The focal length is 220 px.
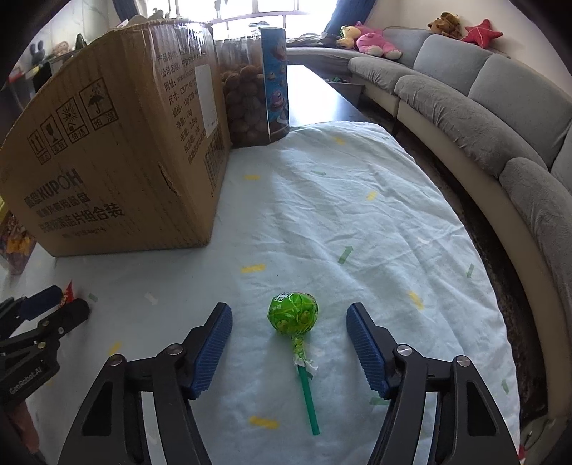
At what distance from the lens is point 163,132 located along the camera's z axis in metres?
0.081

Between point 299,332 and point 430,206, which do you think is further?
point 430,206

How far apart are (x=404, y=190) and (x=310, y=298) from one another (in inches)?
5.79

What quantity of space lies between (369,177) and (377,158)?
1.47 inches

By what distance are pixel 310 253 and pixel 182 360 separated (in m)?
0.103

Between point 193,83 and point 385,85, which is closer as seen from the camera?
point 193,83

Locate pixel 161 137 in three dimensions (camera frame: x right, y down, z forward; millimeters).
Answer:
(-60, -51, 82)

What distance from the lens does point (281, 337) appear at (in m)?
0.115

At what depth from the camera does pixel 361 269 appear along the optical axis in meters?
0.139

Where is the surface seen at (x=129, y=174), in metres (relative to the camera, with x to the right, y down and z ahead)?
(-0.083, -0.038, 0.089)

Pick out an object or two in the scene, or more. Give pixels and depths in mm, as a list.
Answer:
- cloth-covered table [358, 222]: 162 mm
- green lollipop [293, 315]: 101 mm

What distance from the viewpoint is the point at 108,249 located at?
144 mm

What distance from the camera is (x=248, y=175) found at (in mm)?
200

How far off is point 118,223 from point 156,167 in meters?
0.066

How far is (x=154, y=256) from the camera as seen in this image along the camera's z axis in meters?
0.149

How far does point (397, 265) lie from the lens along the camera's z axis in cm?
13.9

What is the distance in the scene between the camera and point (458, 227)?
0.519 ft
